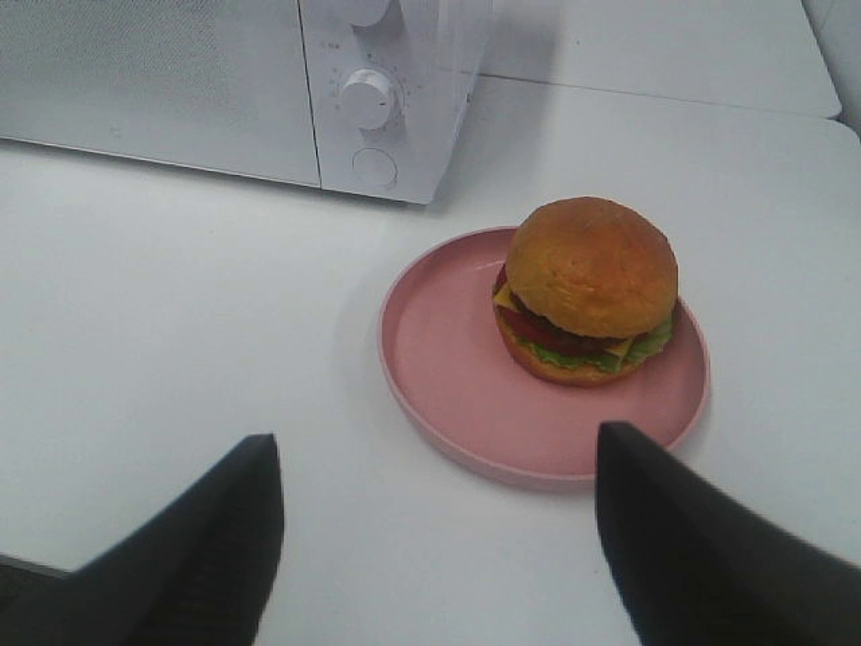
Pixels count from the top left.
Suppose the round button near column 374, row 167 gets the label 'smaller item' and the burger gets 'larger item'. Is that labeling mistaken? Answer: no
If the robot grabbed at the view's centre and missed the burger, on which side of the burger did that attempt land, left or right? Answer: left
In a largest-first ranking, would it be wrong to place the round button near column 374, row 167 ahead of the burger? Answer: yes
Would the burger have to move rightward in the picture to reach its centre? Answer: no
